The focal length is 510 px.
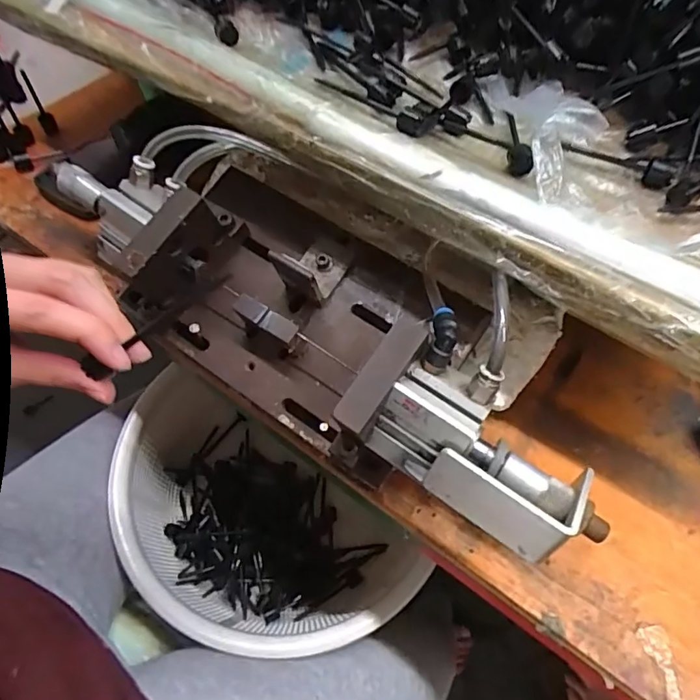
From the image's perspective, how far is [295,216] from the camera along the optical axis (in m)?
0.404

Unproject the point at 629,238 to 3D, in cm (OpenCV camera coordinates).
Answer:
(15.0, -6.0, 27.3)

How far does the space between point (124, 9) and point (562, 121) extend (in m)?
0.332

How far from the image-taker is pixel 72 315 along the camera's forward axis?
233 mm

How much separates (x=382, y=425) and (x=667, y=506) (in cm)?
21.8

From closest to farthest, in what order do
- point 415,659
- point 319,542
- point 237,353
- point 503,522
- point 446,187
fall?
1. point 503,522
2. point 446,187
3. point 237,353
4. point 415,659
5. point 319,542

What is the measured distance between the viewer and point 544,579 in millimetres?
325

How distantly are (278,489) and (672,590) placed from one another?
1.357 ft

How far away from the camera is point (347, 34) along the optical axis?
0.387m

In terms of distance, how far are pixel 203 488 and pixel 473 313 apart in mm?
404

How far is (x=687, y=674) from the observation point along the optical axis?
30.2cm

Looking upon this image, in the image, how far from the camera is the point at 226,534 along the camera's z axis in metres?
0.548

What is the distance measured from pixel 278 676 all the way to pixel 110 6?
55.7 cm

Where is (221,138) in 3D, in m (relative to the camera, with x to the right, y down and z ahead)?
(-0.086, -0.142, 0.341)

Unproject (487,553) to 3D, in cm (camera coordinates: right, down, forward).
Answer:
(9.0, 13.2, 33.1)

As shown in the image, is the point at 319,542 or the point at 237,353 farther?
the point at 319,542

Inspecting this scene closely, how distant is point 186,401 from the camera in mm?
655

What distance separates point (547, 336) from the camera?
36.3 centimetres

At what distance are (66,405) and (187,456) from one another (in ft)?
2.028

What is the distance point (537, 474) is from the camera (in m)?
0.287

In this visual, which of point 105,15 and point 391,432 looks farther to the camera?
point 105,15

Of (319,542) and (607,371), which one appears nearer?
(607,371)

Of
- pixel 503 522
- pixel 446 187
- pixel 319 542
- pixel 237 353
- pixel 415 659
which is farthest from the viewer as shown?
pixel 319 542
